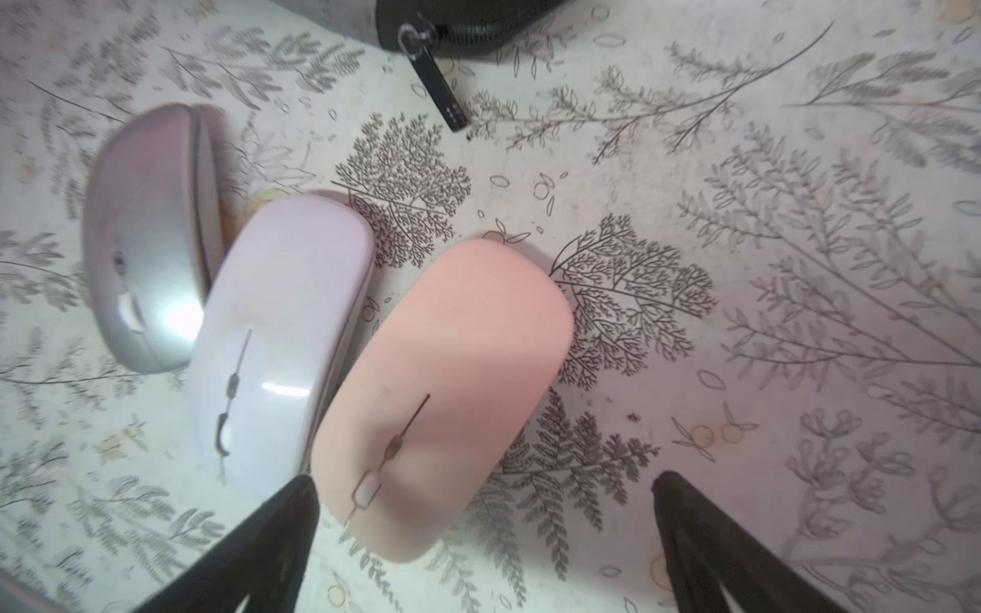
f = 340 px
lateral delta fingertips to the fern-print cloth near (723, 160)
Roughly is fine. That's 8 cm to the right.
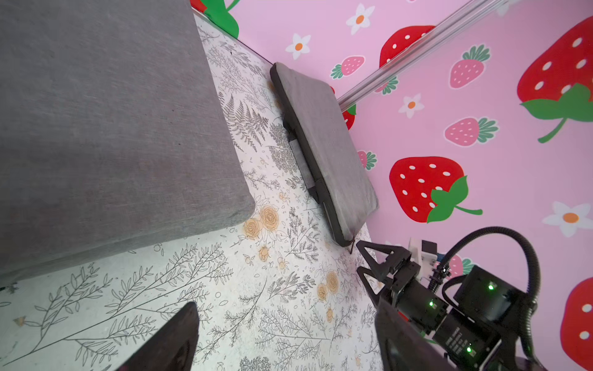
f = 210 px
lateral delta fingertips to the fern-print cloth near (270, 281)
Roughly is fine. That's 3 cm to the left.
